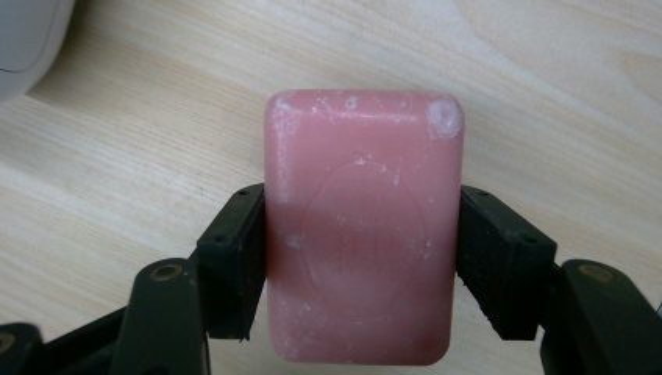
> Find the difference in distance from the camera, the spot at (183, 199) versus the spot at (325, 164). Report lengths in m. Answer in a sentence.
The offset in depth of the spot at (183, 199) relative to the spot at (325, 164) is 0.070 m.
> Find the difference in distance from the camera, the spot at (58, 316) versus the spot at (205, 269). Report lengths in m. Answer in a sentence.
The offset in depth of the spot at (58, 316) relative to the spot at (205, 269) is 0.091 m.
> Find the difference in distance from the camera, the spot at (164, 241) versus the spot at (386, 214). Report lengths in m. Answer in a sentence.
The offset in depth of the spot at (164, 241) relative to the spot at (386, 214) is 0.071 m.
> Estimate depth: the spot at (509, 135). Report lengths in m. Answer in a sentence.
The camera's distance to the spot at (509, 135) comes out to 0.136 m.
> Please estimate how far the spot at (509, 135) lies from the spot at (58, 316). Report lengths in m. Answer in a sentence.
The distance of the spot at (509, 135) from the spot at (58, 316) is about 0.220 m.
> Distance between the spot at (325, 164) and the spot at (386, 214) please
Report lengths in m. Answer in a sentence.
The distance separating the spot at (325, 164) and the spot at (386, 214) is roughly 0.019 m.
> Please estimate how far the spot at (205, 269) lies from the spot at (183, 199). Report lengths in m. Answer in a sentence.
Between the spot at (205, 269) and the spot at (183, 199), the distance is 0.090 m.
